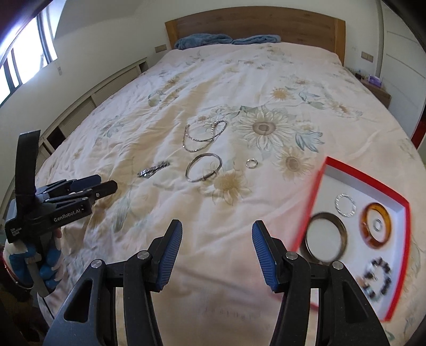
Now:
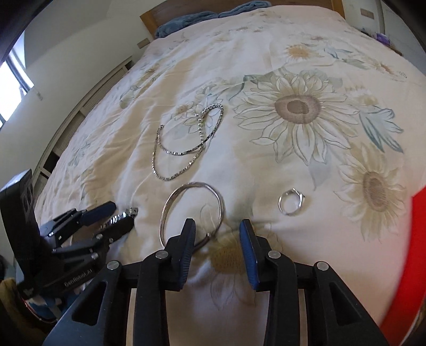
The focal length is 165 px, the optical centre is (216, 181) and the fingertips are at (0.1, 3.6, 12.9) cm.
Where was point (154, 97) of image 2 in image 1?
[182, 106]
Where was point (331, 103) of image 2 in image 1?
[282, 127]
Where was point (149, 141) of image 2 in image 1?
[180, 131]
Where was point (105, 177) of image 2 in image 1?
[146, 144]
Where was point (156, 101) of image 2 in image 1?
[184, 109]
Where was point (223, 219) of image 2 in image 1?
[220, 166]
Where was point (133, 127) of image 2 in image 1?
[168, 121]
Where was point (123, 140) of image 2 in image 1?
[161, 127]
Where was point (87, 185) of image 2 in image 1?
[130, 146]
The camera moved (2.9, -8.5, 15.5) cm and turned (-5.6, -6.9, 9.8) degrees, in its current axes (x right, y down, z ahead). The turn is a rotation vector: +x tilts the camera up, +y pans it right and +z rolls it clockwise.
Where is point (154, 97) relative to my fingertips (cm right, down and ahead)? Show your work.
In image 1: (182, 106)
Lens distortion: too large to triangulate
Estimated depth ≈ 25.3 cm
Right of the camera ≈ -11.3 cm
Down from the camera ≈ -15.2 cm
Offset = (right, down, depth) - fingertips = (-11.3, -15.2, 25.3) - (0.1, 3.6, 12.9) = (-11.4, -18.8, 12.4) cm
Between the fingers? no
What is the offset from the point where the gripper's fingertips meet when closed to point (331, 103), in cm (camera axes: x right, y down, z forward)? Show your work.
In image 1: (282, 127)
Lens distortion: too large to triangulate
Estimated depth ≈ 12.8 cm
Right of the camera ≈ 12.2 cm
Down from the camera ≈ -8.3 cm
Offset = (right, down, depth) - fingertips = (12.2, -8.3, 12.8) - (0.1, 3.6, 12.9) = (12.1, -11.9, -0.1) cm
Between the fingers? no
